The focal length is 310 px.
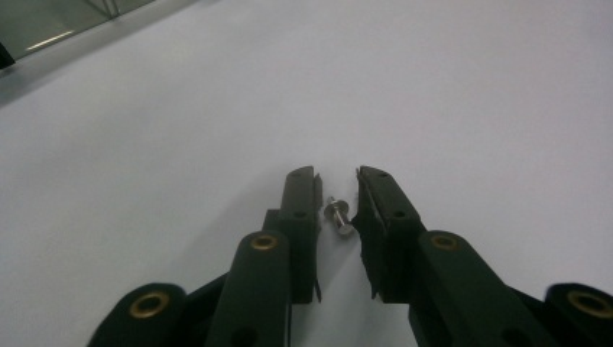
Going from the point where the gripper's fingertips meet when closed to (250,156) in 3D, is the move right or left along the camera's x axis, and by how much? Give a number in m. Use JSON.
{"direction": "left", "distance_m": 0.032}

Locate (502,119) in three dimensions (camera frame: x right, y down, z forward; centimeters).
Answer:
(10.1, -2.8, 16.1)

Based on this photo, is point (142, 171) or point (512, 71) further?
point (512, 71)

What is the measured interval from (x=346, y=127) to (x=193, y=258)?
8.2 cm

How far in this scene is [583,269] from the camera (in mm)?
125

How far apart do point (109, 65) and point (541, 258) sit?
198 mm

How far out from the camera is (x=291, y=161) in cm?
12.8

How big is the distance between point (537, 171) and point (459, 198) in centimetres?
4.9

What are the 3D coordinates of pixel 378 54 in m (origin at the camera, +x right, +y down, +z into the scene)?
(0.039, -0.065, 0.171)

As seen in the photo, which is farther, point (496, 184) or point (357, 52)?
point (357, 52)

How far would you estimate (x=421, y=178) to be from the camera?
0.133m

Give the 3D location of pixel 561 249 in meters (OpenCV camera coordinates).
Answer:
(0.104, 0.031, 0.127)

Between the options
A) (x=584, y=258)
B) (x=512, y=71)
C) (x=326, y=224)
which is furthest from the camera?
(x=512, y=71)

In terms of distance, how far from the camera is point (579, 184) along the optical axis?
147 mm

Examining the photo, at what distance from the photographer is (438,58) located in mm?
178

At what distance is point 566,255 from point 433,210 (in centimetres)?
5.8

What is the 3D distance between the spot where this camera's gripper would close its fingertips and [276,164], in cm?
2.7

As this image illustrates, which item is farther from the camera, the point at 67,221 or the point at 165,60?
the point at 165,60

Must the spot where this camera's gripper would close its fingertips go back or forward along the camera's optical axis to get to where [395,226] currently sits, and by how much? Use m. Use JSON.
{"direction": "back", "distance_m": 0.042}

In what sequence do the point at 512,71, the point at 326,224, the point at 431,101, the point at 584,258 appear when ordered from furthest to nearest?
the point at 512,71 → the point at 431,101 → the point at 584,258 → the point at 326,224

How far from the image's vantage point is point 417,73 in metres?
0.168

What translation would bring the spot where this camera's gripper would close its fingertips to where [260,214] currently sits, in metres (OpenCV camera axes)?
(-0.026, 0.007, 0.000)

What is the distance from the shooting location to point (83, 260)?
3.81 inches

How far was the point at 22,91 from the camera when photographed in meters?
0.123

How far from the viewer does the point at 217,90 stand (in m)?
0.139

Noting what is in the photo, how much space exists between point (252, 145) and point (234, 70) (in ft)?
0.143

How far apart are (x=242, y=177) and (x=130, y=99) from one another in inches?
2.33
